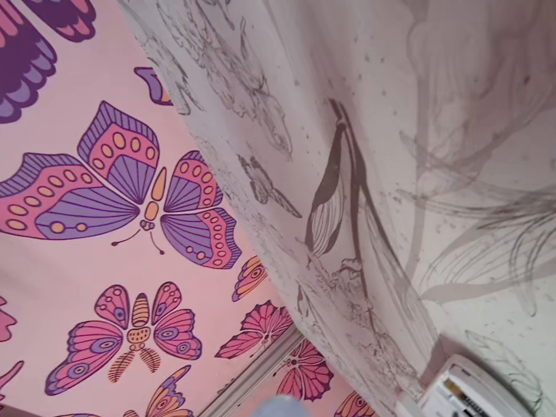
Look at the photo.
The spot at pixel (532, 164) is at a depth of 9.4 centimeters.
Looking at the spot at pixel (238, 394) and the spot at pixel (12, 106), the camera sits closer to the spot at pixel (12, 106).
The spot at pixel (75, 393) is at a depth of 58.5 centimeters.
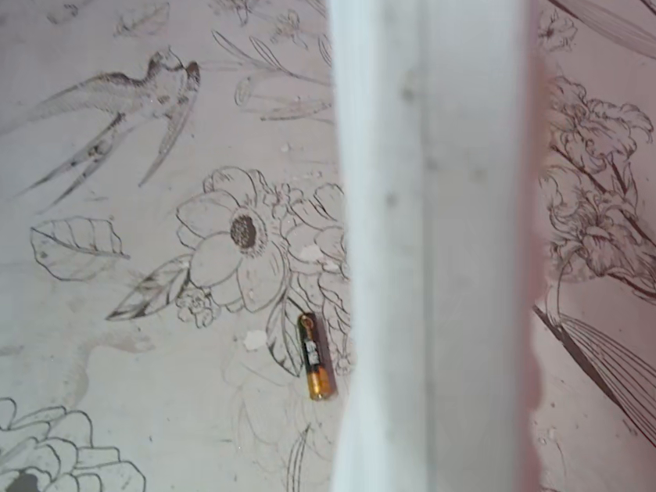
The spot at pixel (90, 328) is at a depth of 30.5 centimeters.
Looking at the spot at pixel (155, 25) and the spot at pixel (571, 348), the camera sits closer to the spot at pixel (571, 348).
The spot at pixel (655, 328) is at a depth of 27.5 centimeters.
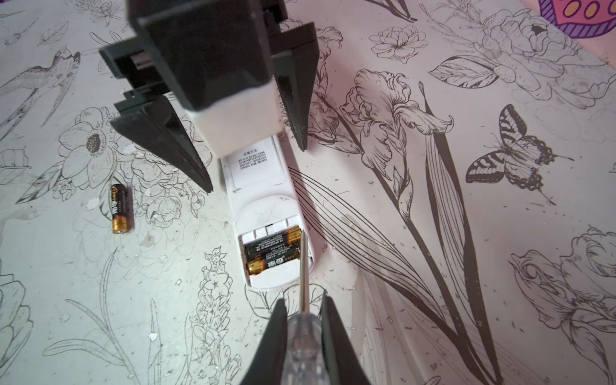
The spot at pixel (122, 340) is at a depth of 16.2 centimeters.
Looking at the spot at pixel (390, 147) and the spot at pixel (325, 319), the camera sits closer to the spot at pixel (325, 319).
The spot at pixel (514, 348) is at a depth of 14.6 centimeters.
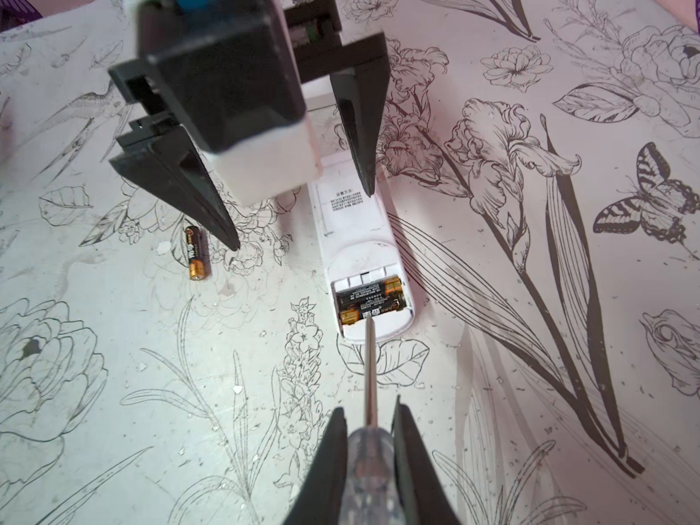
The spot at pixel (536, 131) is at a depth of 24.5 centimeters.
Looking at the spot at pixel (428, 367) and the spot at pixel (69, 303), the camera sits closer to the spot at pixel (428, 367).
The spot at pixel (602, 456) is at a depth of 16.5 centimeters.
